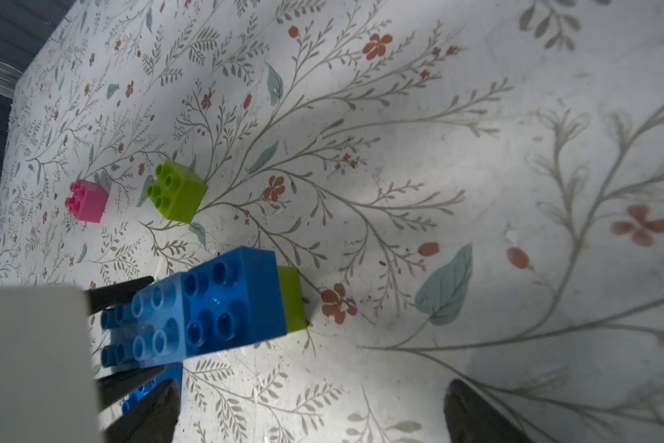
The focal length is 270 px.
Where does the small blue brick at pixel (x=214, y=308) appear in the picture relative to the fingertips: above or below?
above

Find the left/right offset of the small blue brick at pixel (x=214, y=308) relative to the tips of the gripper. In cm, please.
left: 3.7 cm

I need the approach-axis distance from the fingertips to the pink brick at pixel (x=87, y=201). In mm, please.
195 mm

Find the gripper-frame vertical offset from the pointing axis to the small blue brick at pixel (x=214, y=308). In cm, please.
up: 2.2 cm

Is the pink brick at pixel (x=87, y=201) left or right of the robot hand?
left

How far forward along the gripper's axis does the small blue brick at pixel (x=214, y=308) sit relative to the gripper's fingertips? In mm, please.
15 mm

